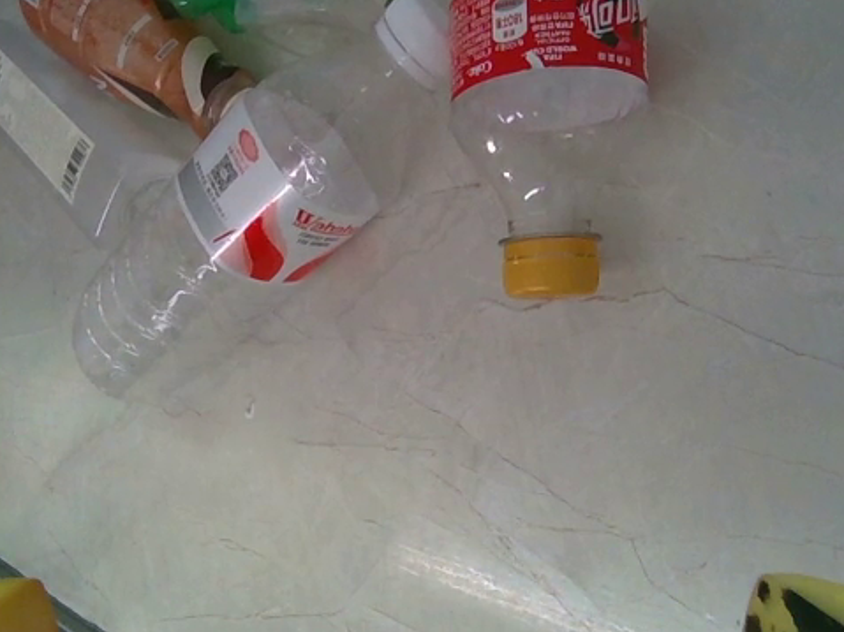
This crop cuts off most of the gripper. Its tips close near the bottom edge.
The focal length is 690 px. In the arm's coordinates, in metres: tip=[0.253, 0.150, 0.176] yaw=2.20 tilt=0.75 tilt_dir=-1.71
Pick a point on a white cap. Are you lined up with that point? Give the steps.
White cap: pixel (409, 29)
Spot straight below the gripper: (673, 468)
Gap right in the image ≈ -0.070 m
Gap up in the image ≈ 0.150 m
Image right, in the arm's axes = (cos(yaw), sin(yaw)) = (cos(2.20), sin(2.20)) = (-0.589, 0.808)
Image up, in the arm's axes = (-sin(yaw), cos(yaw)) = (-0.808, -0.589)
Move = gap right · image right + gap up · image up = -0.070 · (-0.589, 0.808) + 0.150 · (-0.808, -0.589) = (-0.080, -0.145) m
Target = tip + move = (0.253, 0.150) + (-0.080, -0.145) = (0.173, 0.005) m
Length of the move = √((-0.080)² + (-0.145)²) = 0.166 m
Lined up (within 0.02 m)? 0.166 ≥ 0.02, so no
